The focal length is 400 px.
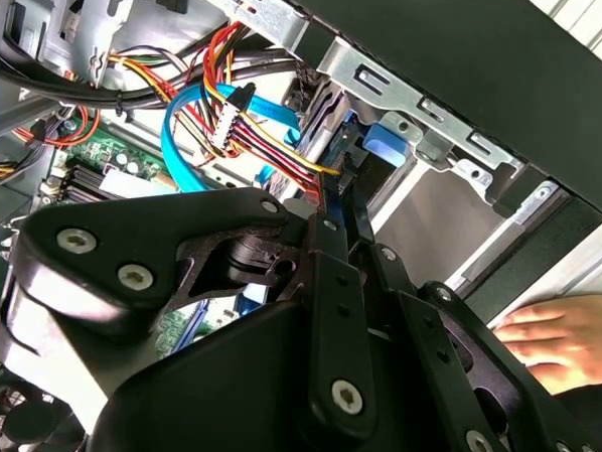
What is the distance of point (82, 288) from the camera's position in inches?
2.56

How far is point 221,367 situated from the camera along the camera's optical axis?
0.224 ft

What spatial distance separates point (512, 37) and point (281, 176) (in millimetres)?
125

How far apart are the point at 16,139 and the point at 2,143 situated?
1.2 cm

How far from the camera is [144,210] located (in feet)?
0.285

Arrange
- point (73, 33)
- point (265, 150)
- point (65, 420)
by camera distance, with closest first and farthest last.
point (265, 150), point (73, 33), point (65, 420)

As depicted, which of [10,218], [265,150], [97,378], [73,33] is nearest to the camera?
[97,378]

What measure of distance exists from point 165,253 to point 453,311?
8.0 centimetres

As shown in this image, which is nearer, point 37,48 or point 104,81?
point 37,48

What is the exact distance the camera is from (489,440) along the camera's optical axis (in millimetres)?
68

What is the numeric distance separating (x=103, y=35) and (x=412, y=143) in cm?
18.5

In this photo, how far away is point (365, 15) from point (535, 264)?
4.54 inches

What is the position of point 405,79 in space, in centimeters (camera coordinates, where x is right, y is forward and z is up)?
(3.4, 12.8, 4.8)

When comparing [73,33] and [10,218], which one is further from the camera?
[10,218]

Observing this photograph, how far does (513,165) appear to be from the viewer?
0.472 ft

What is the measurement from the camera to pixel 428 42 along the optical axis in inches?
4.69

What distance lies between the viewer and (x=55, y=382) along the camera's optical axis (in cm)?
7.1

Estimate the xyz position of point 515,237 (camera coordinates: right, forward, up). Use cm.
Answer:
(8.6, 15.7, -0.4)

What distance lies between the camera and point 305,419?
0.063 metres

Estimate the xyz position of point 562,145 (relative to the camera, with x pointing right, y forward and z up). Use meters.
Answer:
(0.089, 0.133, 0.028)

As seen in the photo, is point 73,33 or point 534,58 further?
point 73,33

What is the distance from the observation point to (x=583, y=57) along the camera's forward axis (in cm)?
12.0
